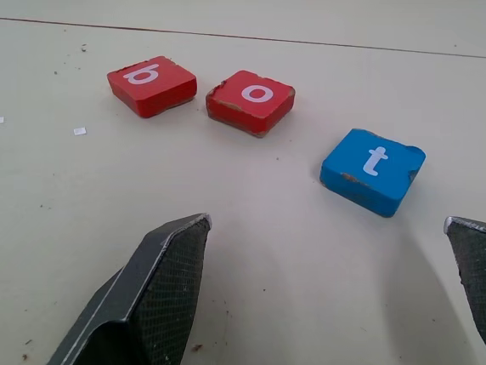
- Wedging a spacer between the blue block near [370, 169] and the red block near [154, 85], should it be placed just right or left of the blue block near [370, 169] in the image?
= left
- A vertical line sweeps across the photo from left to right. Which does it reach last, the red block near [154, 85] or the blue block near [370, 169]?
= the blue block
